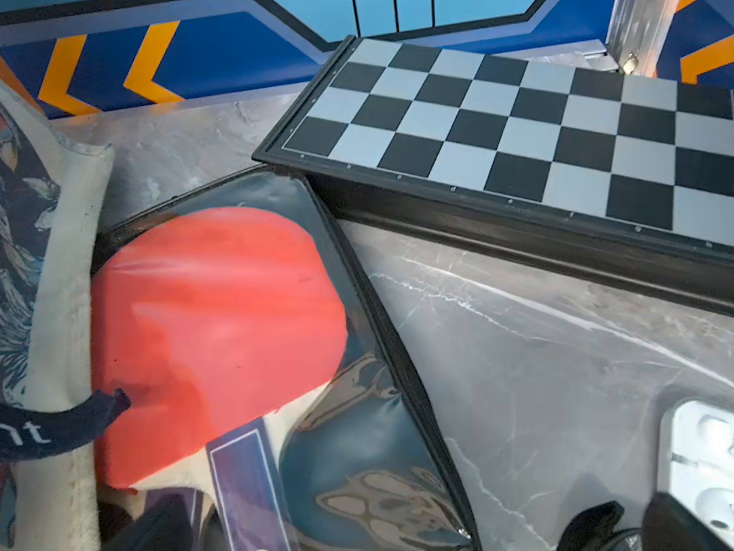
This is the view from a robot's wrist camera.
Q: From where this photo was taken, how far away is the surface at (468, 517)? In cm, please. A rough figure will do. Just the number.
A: 19
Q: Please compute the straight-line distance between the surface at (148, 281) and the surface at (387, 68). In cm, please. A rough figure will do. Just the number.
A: 23
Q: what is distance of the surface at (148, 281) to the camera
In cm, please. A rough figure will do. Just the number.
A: 29
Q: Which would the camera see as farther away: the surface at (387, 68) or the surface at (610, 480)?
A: surface at (387, 68)
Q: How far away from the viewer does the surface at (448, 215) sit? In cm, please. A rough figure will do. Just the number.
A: 28
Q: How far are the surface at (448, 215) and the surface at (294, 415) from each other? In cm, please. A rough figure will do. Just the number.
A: 14
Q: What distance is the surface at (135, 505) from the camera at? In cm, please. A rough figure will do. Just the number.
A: 22
